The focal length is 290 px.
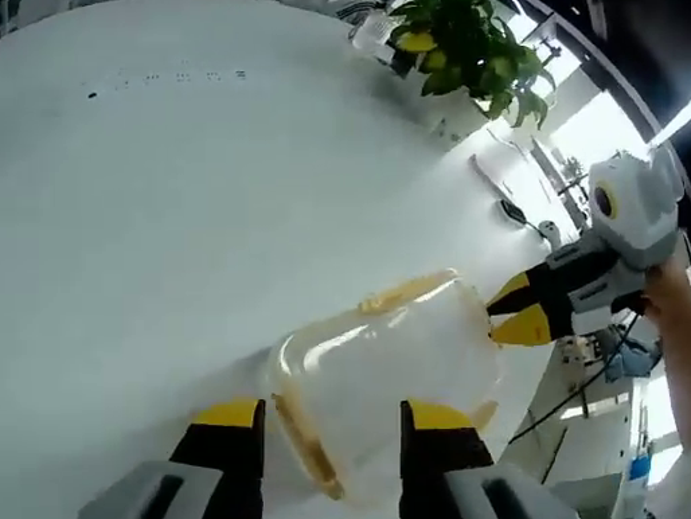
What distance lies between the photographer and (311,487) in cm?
15.5

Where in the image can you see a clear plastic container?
(383, 365)

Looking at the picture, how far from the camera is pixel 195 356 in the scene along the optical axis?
165 mm

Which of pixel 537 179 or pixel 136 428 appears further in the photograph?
pixel 537 179

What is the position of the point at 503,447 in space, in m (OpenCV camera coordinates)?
(0.202, 0.232, 0.257)

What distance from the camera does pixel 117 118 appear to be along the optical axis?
0.669 feet

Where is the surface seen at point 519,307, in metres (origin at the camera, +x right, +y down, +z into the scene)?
(0.152, 0.040, 0.211)

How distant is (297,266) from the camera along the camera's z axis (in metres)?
0.237

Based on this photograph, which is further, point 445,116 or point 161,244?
point 445,116

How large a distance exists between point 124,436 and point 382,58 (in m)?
0.933

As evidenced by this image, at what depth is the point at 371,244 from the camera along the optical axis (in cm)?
29.1

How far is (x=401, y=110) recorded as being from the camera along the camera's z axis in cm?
51.1

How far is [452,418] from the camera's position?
0.087 meters

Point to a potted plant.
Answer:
(465, 34)

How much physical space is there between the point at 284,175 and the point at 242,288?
131mm

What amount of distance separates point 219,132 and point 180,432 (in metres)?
0.280

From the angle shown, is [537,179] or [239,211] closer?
[239,211]

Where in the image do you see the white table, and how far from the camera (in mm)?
(112, 206), 173 mm

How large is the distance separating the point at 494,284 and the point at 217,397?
38.4 centimetres

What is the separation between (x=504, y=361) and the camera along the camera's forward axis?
1.059 ft
